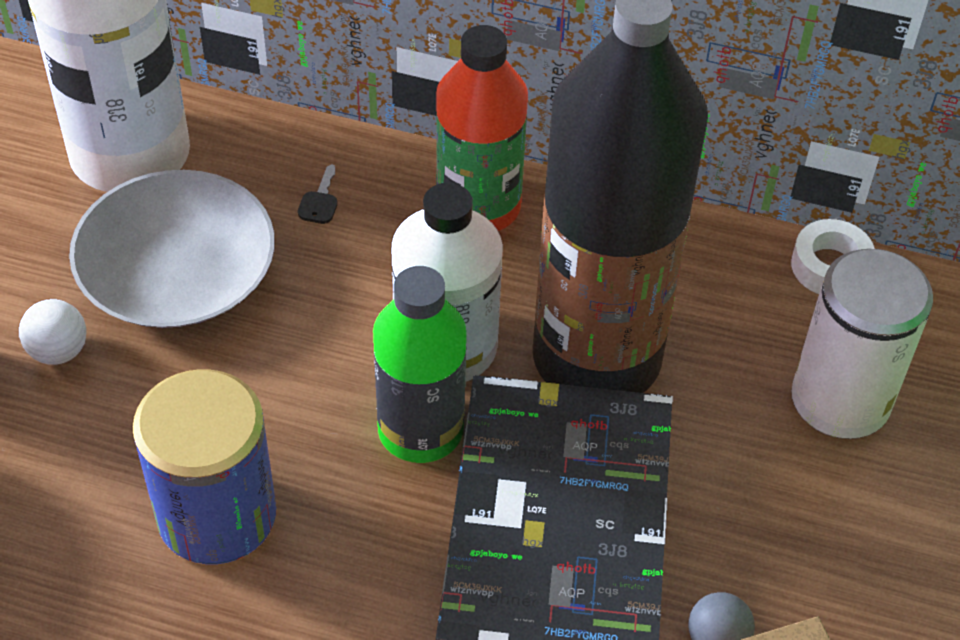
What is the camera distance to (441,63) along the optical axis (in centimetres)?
146.8

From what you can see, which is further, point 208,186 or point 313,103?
point 313,103

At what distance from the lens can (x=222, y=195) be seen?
3.867ft

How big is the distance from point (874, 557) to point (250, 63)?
77.8 cm

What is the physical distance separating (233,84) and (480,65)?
54.5cm

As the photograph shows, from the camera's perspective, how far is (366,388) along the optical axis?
1.107 meters

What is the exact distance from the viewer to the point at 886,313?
3.282 ft

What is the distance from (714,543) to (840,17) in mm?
473

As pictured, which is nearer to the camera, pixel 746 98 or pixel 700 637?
pixel 700 637

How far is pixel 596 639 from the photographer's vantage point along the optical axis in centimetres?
96.8

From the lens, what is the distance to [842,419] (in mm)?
1070

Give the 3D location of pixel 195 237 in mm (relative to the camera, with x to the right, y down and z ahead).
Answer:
(-200, -58, 1177)

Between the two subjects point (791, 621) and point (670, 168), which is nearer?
point (670, 168)

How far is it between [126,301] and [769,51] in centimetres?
55.6

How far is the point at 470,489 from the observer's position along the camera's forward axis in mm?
1027

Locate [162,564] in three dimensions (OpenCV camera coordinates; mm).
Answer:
(-194, 150, 1025)

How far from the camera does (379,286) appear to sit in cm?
115.9

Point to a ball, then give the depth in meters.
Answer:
[52, 332], 1.082 meters
